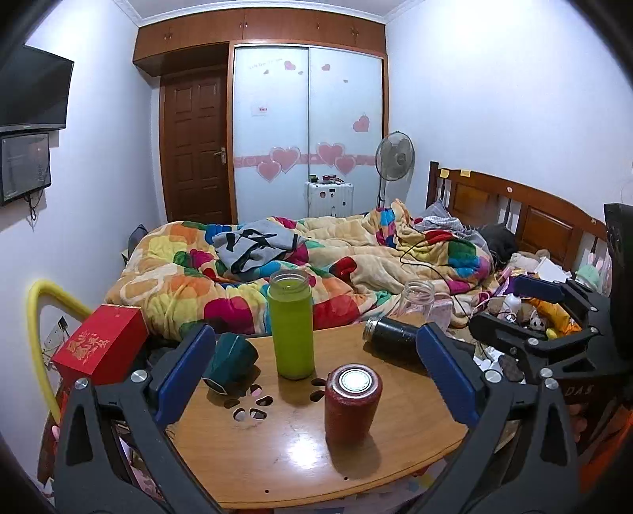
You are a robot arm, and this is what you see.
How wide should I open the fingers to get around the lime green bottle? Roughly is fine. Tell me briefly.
Maybe 2 inches.
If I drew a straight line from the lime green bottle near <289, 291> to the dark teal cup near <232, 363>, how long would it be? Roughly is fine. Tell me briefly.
Looks like 6 inches.
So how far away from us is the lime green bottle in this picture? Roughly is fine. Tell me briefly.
Maybe 12 inches.
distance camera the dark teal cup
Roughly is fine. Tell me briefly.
Maybe 13 inches.
